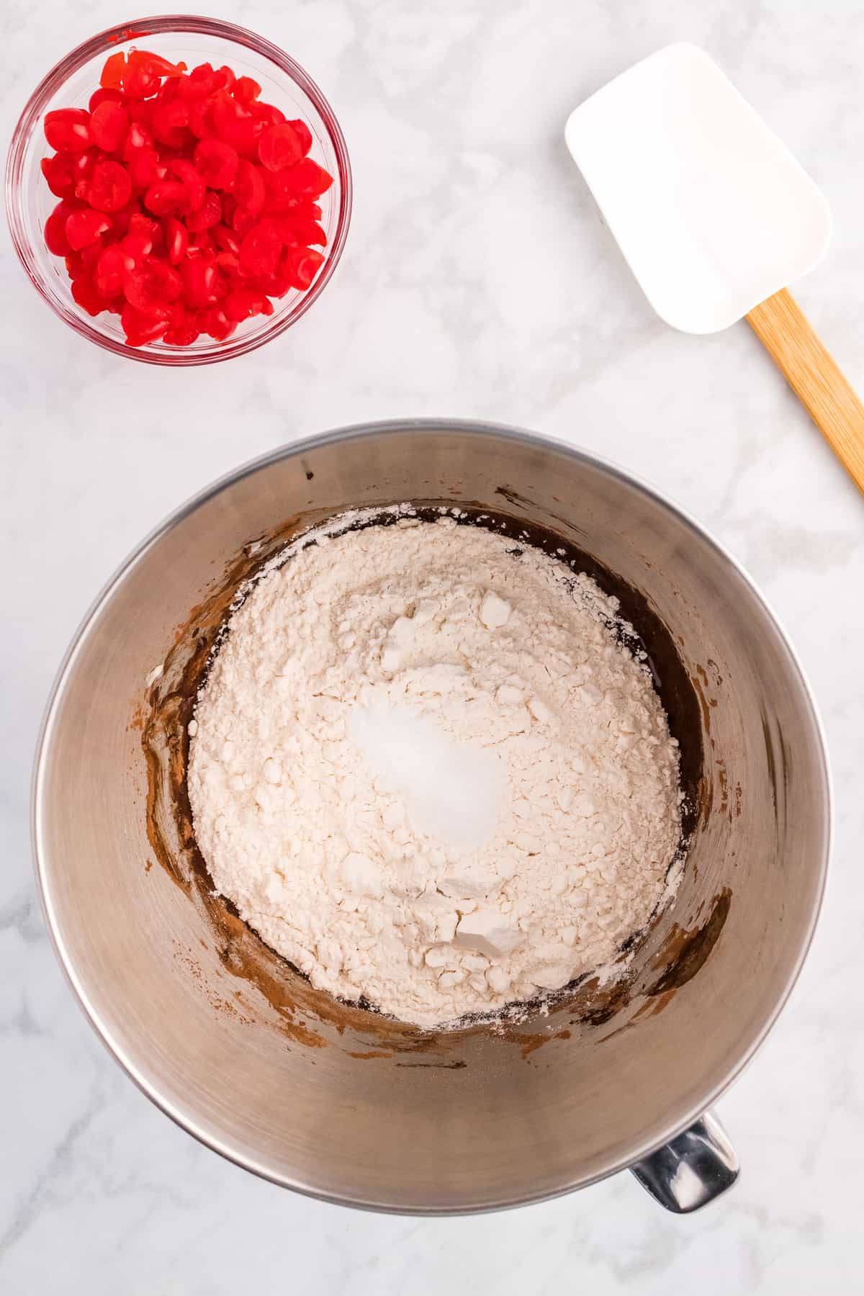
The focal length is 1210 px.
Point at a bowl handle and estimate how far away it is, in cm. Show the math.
Position in the image: (690, 1166)
Edges: (651, 1194), (728, 1140)
Size in pixels = √((728 − 651)² + (1194 − 1140)²) = 94 px
Actual size ≈ 2.6 cm
Distance = focal length × actual size / size in pixels = 1210 × 2.6 / 94 = 33.5 cm
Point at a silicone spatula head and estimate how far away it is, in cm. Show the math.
Position in the image: (697, 189)
Edges: (622, 75), (767, 296)
Size in pixels = √((767 − 622)² + (296 − 75)²) = 264 px
Actual size ≈ 8.8 cm
Distance = focal length × actual size / size in pixels = 1210 × 8.8 / 264 = 40.3 cm
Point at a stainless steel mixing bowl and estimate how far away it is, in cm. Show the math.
Position in the image: (364, 1062)
Edges: (47, 718), (785, 997)
Size in pixels = √((785 − 47)² + (997 − 718)²) = 789 px
Actual size ≈ 22.6 cm
Distance = focal length × actual size / size in pixels = 1210 × 22.6 / 789 = 34.7 cm
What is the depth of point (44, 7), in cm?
40.2
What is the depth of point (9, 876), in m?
0.407
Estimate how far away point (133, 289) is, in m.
0.370
